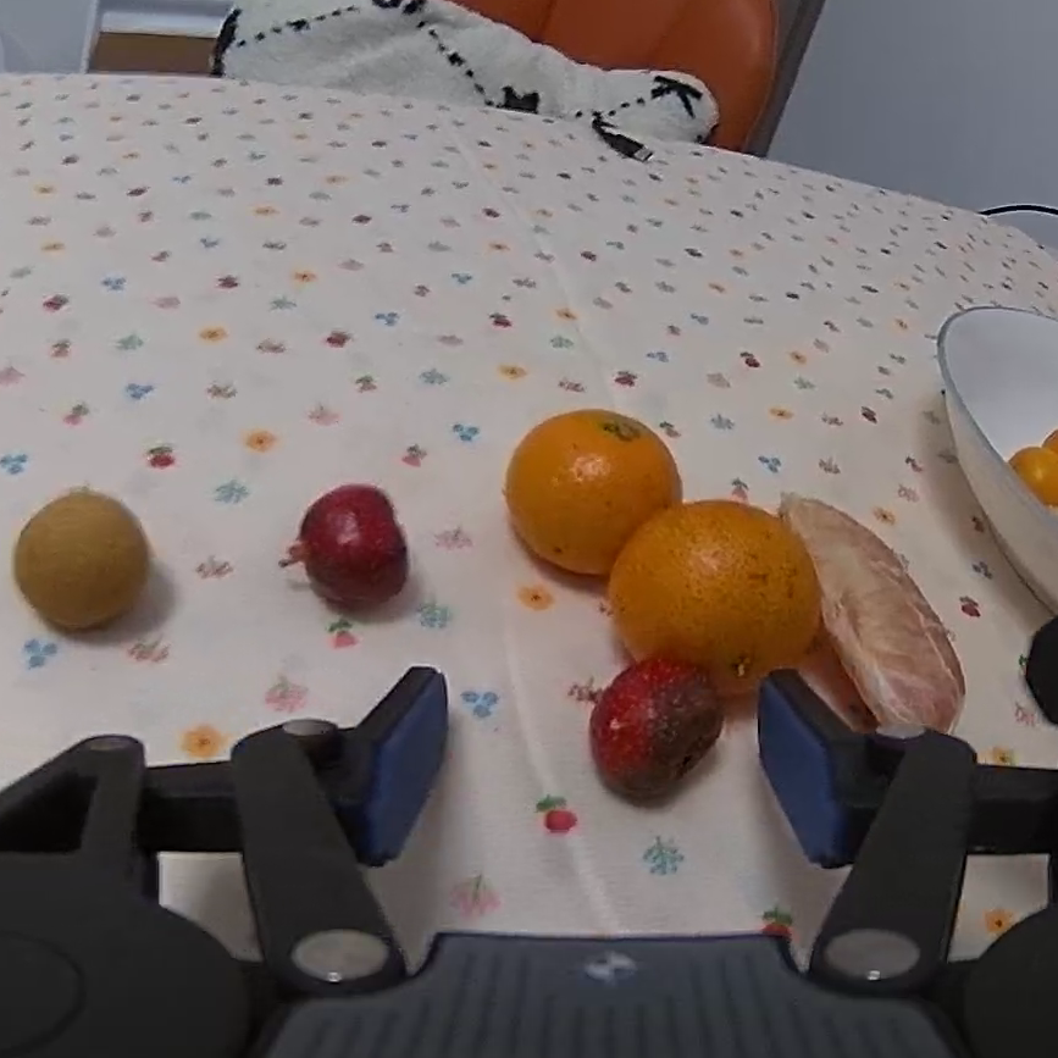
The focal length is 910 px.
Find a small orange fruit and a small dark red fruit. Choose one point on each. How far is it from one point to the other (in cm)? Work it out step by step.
Small orange fruit: at (592, 471), depth ≈ 19.4 cm
Small dark red fruit: at (660, 719), depth ≈ 15.7 cm
Gap across the image ≈ 4.6 cm
Depth gap = 19.4 − 15.7 = 3.7 cm
Straight-line distance = √(gap across the image² + depth gap²) = √(4.6² + 3.7²) = 5.9 cm
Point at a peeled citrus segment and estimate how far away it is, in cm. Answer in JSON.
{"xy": [897, 653], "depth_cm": 18.3}
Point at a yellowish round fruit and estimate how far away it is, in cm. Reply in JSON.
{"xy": [83, 548], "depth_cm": 14.8}
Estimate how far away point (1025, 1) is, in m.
1.15
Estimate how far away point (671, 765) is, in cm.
16.0
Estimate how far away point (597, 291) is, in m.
0.33
